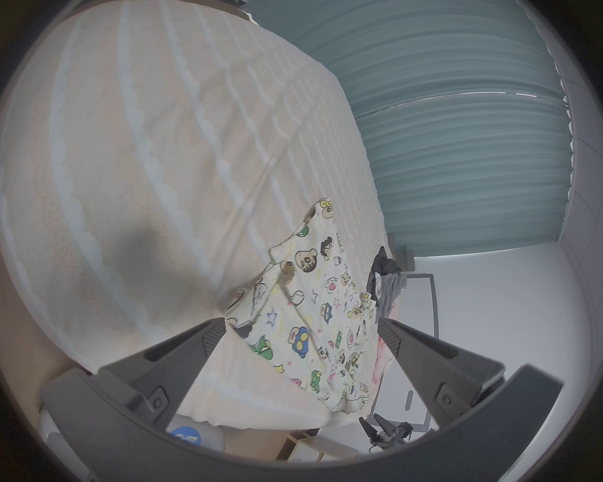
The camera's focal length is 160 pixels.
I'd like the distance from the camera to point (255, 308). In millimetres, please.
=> It's roughly 162 millimetres from the lens.
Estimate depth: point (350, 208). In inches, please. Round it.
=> Roughly 21 inches.
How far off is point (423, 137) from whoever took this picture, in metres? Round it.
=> 0.99 metres, roughly.
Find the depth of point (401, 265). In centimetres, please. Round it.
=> The depth is 172 centimetres.
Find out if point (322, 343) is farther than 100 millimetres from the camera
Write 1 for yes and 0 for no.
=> 1
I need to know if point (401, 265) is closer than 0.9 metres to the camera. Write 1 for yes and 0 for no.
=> 0
